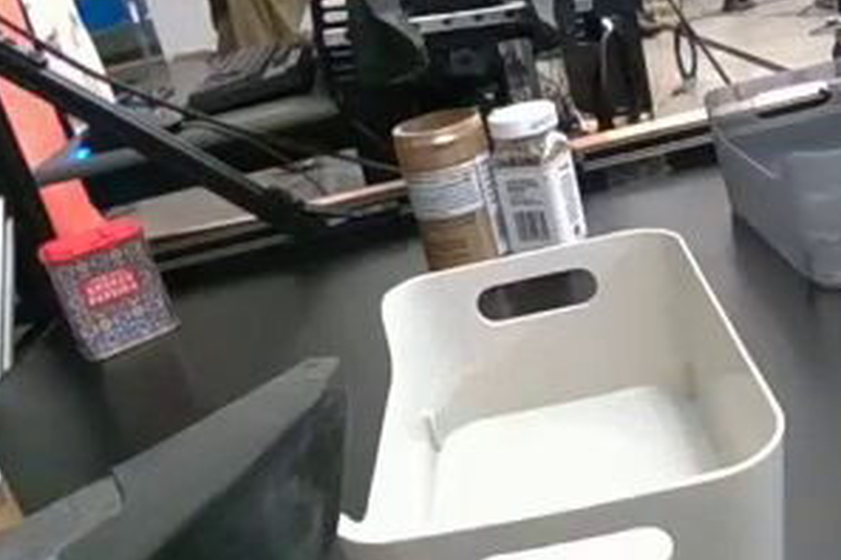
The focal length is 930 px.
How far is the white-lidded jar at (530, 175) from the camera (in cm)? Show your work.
Real size ≈ 4.9 cm
Edge pixels: (497, 182), (572, 167)
Size in pixels = sqrt((572 - 497)^2 + (182 - 167)^2) = 76 px
Distance from the camera = focal length * real size / size in pixels = 930 * 4.9 / 76 = 60.0 cm
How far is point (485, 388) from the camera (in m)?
0.436
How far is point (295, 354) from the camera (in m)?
0.569
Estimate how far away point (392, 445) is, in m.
0.320
